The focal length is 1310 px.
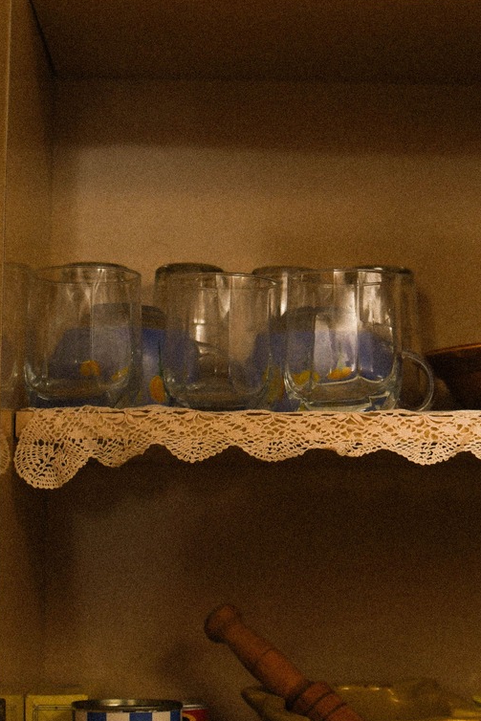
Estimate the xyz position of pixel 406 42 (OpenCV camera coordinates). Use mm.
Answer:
(150, -287, 1160)

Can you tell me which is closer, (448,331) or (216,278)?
(216,278)

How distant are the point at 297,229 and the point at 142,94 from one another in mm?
208

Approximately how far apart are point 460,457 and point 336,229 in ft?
0.84

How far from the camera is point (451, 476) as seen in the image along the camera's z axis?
127 cm

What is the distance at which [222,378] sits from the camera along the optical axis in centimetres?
105

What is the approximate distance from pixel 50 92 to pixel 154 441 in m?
0.45

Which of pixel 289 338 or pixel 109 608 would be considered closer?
pixel 289 338

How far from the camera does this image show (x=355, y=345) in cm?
104

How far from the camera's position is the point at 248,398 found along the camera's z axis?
41.6 inches

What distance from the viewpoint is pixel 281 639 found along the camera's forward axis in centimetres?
126

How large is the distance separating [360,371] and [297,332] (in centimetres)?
6

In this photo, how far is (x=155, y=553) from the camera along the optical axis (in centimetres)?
126

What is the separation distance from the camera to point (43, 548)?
49.3 inches

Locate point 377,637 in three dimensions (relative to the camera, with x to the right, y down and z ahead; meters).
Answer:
(0.13, 0.26, 1.26)

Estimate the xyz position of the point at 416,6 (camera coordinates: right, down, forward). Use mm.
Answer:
(145, -292, 1058)

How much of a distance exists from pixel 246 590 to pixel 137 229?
37cm

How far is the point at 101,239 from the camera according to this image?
129 cm

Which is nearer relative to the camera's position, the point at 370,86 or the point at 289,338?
the point at 289,338

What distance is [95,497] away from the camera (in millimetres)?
1265

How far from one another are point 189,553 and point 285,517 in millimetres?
97
